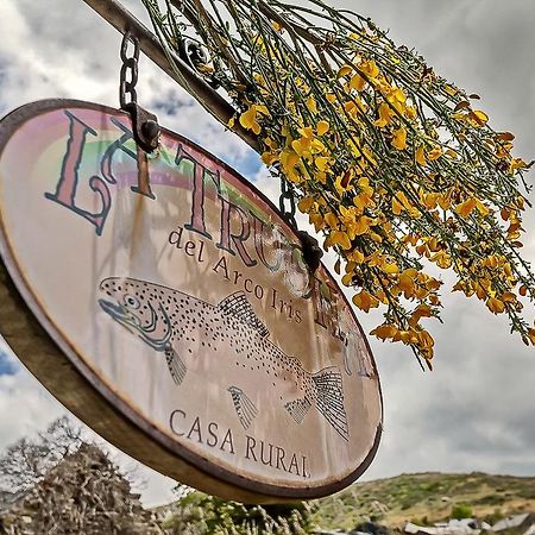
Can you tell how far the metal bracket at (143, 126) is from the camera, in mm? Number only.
1816
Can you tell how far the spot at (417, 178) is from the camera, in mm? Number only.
2117
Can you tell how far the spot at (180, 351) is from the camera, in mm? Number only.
1654
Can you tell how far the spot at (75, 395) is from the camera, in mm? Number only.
1528
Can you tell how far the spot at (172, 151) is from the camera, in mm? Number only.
1867
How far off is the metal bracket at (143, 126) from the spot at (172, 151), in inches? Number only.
2.9
